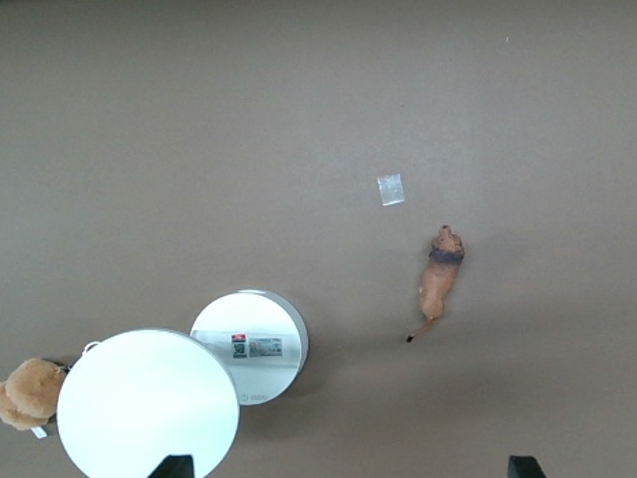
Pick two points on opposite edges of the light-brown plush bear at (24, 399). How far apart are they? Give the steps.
Actual span ≈ 7.7 cm
Endpoints: (17, 427), (36, 357)
Apparent span = √((36 − 17)² + (427 − 357)²) = 73 px
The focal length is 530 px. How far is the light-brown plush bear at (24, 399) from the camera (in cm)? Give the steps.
Distance from the camera = focal length × actual span ÷ apparent span = 530 × 7.7 ÷ 73 = 55.9 cm
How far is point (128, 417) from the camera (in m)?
0.361
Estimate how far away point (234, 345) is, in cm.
54.7
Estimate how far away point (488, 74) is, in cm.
54.3
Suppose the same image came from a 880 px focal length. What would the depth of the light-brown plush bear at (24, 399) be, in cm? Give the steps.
Distance from the camera = focal length × actual span ÷ apparent span = 880 × 7.7 ÷ 73 = 92.8 cm
